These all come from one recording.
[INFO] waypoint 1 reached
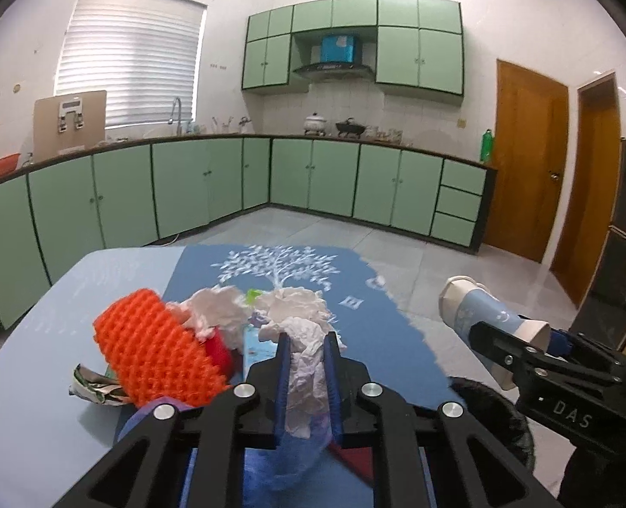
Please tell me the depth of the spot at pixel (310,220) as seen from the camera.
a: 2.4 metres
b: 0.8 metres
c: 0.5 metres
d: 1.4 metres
a
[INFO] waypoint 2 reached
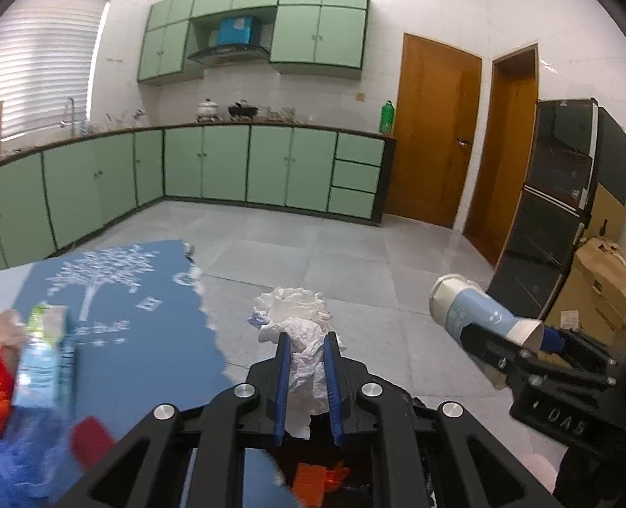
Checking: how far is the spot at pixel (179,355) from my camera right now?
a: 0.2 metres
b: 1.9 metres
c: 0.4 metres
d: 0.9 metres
a
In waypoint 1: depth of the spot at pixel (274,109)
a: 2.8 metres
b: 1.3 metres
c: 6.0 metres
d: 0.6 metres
a
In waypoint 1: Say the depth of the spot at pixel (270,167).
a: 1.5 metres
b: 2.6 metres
b
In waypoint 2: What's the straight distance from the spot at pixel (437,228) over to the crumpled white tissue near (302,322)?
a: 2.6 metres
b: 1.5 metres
a
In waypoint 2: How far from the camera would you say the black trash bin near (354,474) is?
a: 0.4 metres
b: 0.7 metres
a
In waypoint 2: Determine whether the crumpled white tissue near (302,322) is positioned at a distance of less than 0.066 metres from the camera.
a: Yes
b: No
b
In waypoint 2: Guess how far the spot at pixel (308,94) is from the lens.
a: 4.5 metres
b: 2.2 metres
b
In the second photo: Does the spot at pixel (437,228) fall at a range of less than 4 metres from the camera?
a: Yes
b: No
a
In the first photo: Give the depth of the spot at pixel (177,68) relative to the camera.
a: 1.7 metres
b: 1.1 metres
a
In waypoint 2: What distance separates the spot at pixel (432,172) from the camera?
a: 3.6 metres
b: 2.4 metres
b
